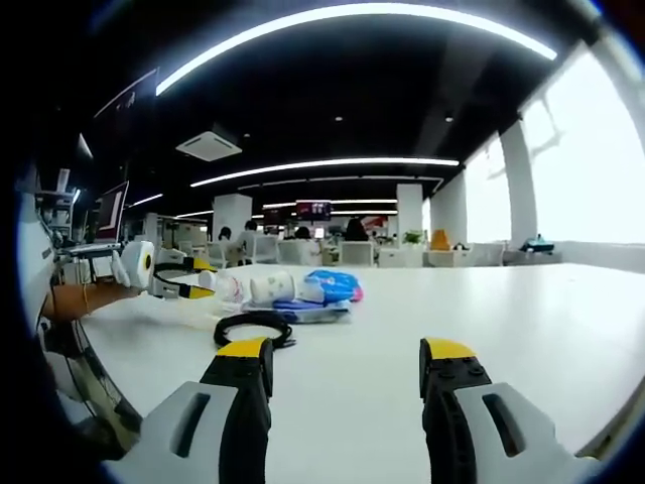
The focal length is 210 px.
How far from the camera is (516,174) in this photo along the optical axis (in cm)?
254.5

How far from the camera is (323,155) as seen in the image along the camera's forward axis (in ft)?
15.218

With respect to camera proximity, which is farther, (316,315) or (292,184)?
(292,184)

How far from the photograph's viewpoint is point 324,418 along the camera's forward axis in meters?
0.142

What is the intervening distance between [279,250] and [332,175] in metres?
2.722

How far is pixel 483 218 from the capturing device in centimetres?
392.2

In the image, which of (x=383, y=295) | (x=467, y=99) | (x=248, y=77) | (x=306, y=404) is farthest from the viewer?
(x=467, y=99)

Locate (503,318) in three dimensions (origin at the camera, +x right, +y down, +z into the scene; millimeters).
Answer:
(339, 151, 325)

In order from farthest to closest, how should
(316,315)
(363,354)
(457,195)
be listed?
(457,195), (316,315), (363,354)

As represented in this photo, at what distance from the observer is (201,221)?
5.077 metres

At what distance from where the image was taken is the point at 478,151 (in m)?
3.903

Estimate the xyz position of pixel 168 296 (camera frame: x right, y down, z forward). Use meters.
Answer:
(-0.299, 0.092, 0.280)

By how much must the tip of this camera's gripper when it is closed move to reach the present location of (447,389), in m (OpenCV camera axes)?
(0.028, -0.003, -0.071)

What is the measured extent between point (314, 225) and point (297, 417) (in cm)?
496.6

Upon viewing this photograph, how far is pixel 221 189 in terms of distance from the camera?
5233mm

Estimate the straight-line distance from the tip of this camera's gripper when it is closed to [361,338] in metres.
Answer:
0.214

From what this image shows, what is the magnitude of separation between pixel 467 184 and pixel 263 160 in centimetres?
507.9

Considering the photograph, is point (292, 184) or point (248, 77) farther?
point (292, 184)

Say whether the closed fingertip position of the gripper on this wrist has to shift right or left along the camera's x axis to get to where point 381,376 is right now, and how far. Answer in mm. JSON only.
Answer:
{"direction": "right", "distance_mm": 38}

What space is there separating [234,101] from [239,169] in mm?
2559

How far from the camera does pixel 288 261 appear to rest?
143.51 inches

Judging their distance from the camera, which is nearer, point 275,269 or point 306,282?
point 306,282

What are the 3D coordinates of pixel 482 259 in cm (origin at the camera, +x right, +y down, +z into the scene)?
(196.2, 20.2, 245.8)

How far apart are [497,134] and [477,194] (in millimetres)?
1571

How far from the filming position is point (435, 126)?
3294 millimetres

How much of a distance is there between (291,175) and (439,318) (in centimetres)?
558.4

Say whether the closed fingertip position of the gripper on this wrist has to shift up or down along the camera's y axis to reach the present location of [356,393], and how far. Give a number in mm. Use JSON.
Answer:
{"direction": "down", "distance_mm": 97}
